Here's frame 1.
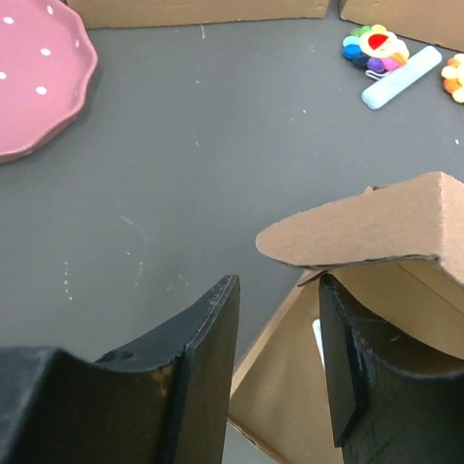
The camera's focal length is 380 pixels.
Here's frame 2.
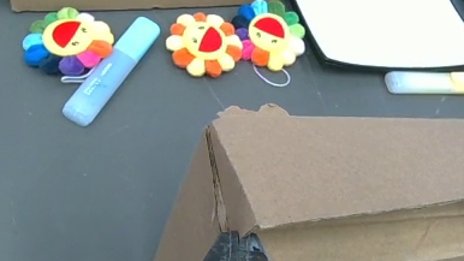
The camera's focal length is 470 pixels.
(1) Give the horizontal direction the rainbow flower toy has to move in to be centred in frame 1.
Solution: left
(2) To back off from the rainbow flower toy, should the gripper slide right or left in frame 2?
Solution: right
